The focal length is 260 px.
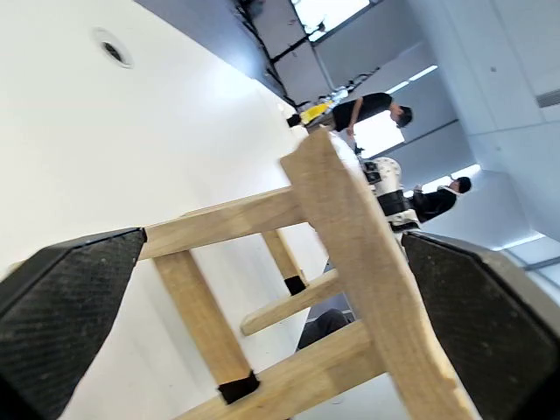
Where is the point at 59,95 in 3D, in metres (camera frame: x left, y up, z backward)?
(0.220, 0.129, -0.265)

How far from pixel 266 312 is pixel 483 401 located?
0.309 m

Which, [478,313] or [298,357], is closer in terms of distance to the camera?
[478,313]

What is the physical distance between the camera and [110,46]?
1.182 feet

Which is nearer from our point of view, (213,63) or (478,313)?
(478,313)

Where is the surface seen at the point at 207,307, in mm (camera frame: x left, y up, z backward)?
(45, -53, -168)

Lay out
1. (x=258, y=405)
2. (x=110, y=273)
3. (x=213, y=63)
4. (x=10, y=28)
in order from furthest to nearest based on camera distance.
(x=213, y=63), (x=10, y=28), (x=258, y=405), (x=110, y=273)

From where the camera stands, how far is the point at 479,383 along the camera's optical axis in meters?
0.060

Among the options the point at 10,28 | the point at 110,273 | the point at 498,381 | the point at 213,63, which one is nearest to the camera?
the point at 498,381

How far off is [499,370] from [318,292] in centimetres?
29.4

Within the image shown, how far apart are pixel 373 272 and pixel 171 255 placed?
0.361 ft

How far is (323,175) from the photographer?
4.35 inches

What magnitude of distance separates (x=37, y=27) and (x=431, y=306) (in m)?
0.429

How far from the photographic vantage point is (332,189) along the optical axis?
0.110m

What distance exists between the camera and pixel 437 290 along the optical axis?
77mm

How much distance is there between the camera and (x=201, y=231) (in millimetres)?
156

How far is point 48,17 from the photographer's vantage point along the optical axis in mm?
290

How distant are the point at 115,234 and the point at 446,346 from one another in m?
0.102

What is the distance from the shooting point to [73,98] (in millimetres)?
276

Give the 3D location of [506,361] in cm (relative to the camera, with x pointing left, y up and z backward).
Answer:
(-4.6, -2.8, -5.3)

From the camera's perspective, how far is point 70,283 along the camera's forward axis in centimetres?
6.2

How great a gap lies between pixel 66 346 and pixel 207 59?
73.2 cm
